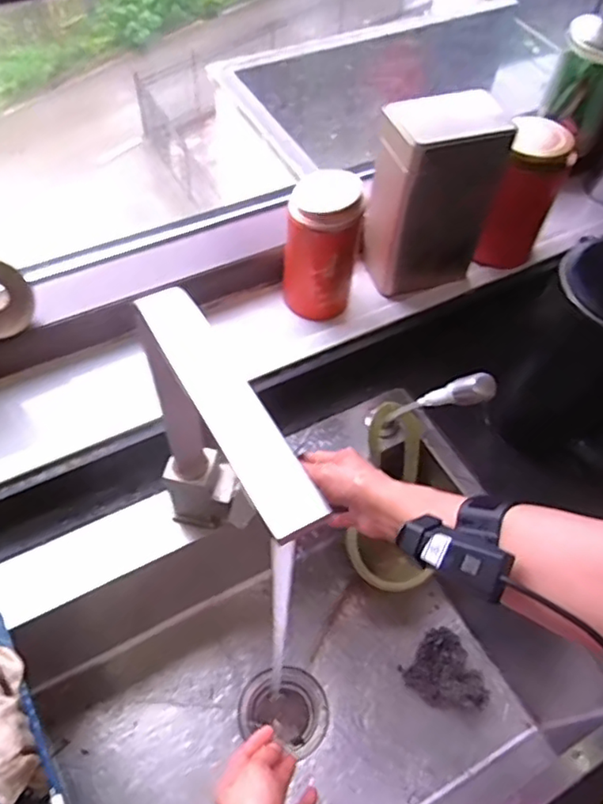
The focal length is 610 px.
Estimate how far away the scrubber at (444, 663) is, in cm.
76.6
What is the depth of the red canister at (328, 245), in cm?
69.8
